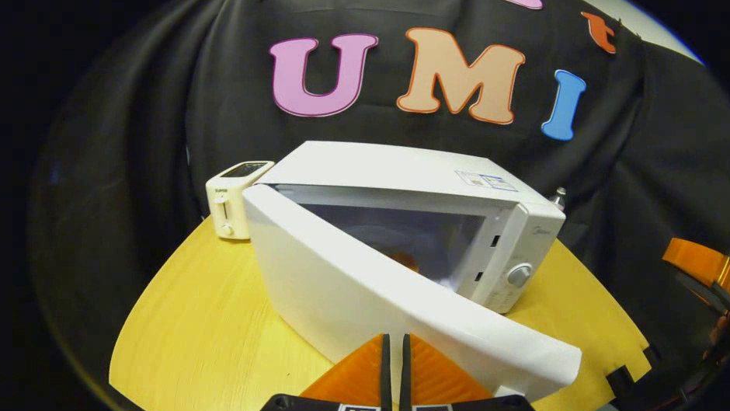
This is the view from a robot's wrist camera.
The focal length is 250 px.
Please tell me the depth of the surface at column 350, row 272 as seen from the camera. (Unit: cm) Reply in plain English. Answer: From the viewpoint of this photo, the surface at column 350, row 272 is 15.8 centimeters away.
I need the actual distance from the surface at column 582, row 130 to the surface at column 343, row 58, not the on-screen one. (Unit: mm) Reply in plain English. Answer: The real-world distance between the surface at column 582, row 130 and the surface at column 343, row 58 is approximately 826 millimeters.
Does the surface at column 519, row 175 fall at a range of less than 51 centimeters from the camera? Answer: No
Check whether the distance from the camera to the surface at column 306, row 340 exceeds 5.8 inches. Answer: Yes
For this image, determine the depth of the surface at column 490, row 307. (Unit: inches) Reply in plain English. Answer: Measured from the camera, the surface at column 490, row 307 is 13.6 inches away.
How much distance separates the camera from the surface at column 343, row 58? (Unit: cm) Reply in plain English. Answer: Along the camera's viewing axis, the surface at column 343, row 58 is 58.5 centimeters out.
